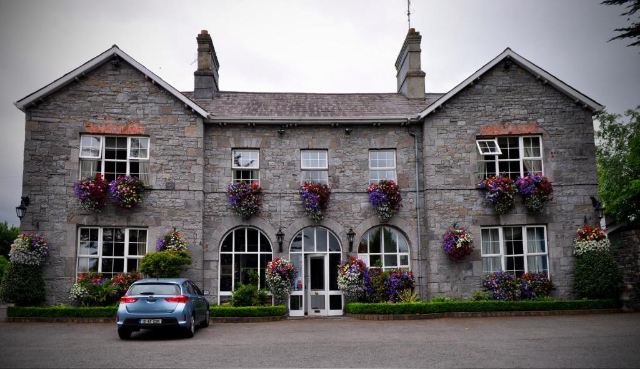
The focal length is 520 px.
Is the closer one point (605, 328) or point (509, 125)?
point (605, 328)

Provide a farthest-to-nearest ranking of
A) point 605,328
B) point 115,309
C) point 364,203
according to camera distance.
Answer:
point 364,203 → point 115,309 → point 605,328

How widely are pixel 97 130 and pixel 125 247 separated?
13.3 feet

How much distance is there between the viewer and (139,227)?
56.9 feet

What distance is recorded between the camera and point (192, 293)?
12836mm

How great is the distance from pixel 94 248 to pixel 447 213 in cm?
1197

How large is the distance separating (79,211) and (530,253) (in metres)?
15.3

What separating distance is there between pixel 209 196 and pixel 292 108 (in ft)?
15.2

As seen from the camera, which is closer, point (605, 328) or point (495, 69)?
point (605, 328)

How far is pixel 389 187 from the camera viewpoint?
58.5 ft

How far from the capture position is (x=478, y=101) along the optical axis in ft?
60.5

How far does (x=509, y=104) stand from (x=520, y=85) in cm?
85

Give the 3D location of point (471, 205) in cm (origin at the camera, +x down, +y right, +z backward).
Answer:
(74, 525, -1792)

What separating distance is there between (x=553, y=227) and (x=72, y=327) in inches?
609

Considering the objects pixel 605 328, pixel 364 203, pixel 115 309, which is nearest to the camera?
pixel 605 328

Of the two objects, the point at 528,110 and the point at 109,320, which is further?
the point at 528,110

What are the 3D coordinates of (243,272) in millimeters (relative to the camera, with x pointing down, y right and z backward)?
(3042, -2643, -17844)

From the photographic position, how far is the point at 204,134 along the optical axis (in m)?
18.2

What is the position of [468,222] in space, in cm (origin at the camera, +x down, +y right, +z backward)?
(132, 512, -1784)

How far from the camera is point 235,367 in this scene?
325 inches

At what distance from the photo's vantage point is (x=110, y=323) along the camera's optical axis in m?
15.2

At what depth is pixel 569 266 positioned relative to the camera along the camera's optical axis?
17594 mm

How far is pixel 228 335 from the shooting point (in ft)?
40.7
